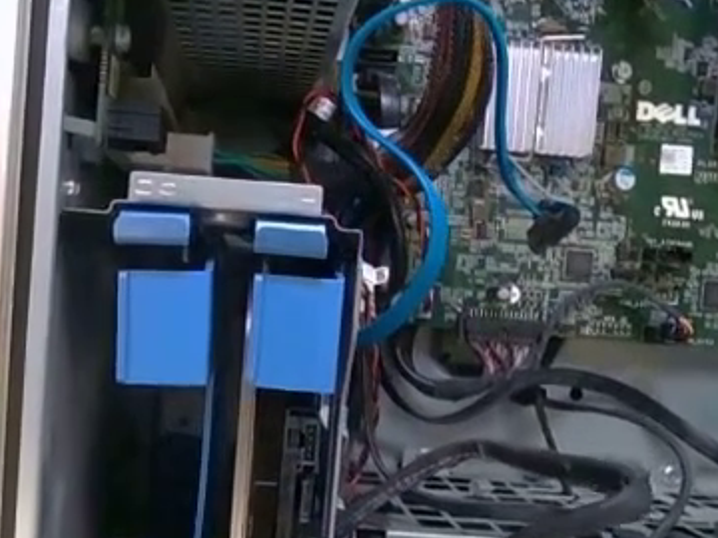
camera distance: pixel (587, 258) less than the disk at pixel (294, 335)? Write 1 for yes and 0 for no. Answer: 0
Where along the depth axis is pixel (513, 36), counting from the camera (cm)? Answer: 32.9 cm
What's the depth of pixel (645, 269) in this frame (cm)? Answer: 33.5 cm
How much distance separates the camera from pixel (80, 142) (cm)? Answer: 18.2 cm
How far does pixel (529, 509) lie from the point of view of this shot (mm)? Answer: 275 mm
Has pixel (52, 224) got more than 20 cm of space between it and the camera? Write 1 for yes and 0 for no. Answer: 0
